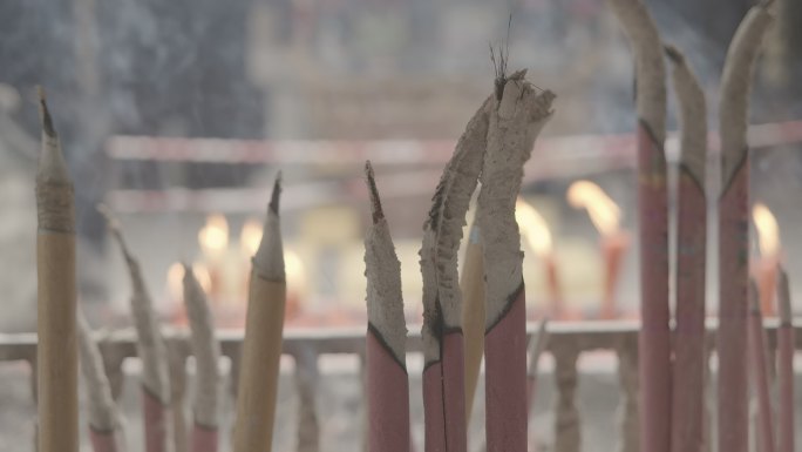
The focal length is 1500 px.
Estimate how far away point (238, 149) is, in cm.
155.9
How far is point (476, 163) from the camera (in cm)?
37.2
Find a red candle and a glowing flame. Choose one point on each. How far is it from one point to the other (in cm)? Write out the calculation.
Red candle: pixel (607, 240), depth ≈ 109.0 cm
Glowing flame: pixel (534, 228), depth ≈ 107.2 cm
Gap in the image plane ≈ 5.6 cm
Depth gap = 109.0 - 107.2 = 1.8 cm
Total distance = √(gap in the image plane² + depth gap²) = √(5.6² + 1.8²) = 5.9 cm
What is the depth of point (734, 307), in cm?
44.5
